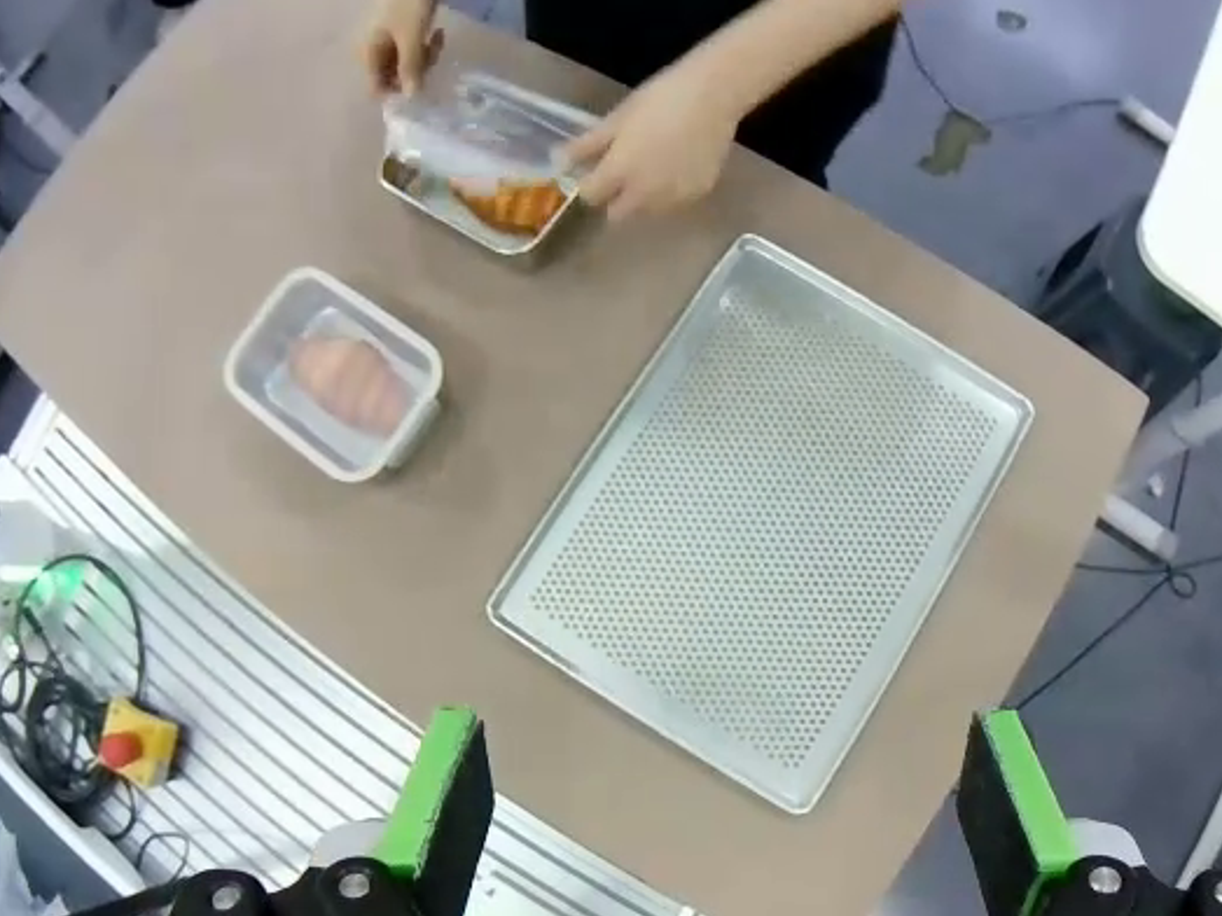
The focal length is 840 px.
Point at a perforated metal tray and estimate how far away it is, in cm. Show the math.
Pixel: (737, 564)
Endpoints: (640, 721), (893, 317)
Size in the image = sqrt((893 - 640)^2 + (721 - 317)^2) = 477 px
Physical size: about 40.9 cm
Depth = focal length * physical size / size in the image = 840 * 40.9 / 477 = 72.0 cm
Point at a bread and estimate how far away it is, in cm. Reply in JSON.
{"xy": [342, 372], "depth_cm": 66.3}
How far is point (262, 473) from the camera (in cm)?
69.2
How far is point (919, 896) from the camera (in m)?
1.48
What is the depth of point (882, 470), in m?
0.71
